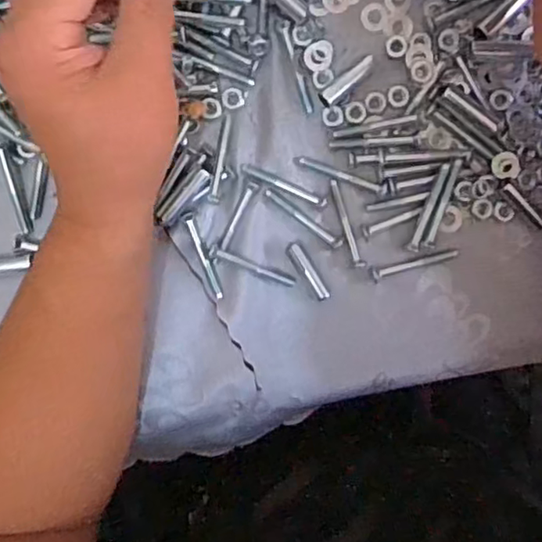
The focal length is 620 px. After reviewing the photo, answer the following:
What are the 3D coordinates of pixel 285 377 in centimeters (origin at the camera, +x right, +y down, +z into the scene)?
(0.9, 6.8, 39.2)

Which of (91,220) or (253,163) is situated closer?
(91,220)

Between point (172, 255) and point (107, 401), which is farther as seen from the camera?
point (172, 255)

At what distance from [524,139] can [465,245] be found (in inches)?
2.87

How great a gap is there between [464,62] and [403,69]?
0.036 m

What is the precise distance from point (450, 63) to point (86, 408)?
0.285 metres

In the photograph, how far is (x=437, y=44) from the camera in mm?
366

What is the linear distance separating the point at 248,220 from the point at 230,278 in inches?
1.47

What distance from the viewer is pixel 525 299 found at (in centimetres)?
38.8

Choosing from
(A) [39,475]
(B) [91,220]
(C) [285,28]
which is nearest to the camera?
(B) [91,220]

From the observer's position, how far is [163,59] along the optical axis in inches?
10.98

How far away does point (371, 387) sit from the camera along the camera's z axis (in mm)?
395

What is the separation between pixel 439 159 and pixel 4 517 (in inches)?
12.11

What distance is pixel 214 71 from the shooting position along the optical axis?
373mm

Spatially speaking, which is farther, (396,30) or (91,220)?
(396,30)

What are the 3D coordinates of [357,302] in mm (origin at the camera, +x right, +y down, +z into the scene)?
(55, 20, 385)

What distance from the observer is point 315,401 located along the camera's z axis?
0.398 metres

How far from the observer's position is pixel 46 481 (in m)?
0.326

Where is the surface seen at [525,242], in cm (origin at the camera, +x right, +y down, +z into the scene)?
(16.1, -1.8, 38.0)

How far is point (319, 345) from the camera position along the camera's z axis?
38.9 centimetres

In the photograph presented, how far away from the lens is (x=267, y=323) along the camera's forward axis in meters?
0.388

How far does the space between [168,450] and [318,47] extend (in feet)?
0.928

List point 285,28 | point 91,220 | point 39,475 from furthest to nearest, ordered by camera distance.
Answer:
point 285,28 > point 39,475 > point 91,220
